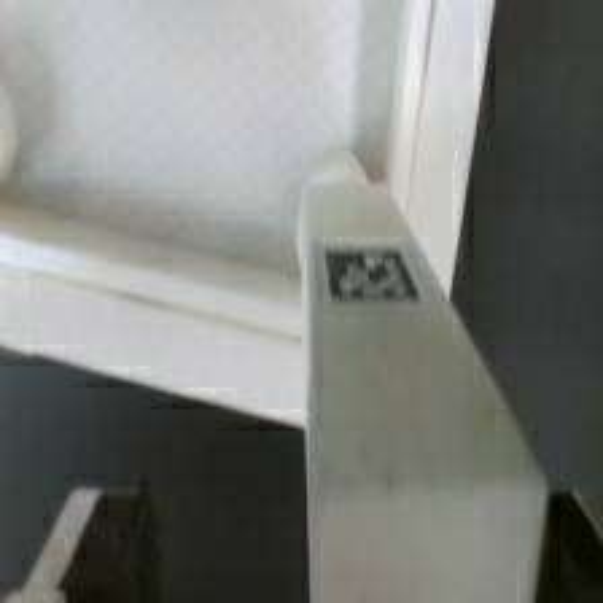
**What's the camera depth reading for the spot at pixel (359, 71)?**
18.7 centimeters

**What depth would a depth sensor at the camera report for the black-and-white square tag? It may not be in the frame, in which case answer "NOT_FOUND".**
8.8 centimeters

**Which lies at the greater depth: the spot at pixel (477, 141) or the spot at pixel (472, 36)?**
The spot at pixel (477, 141)

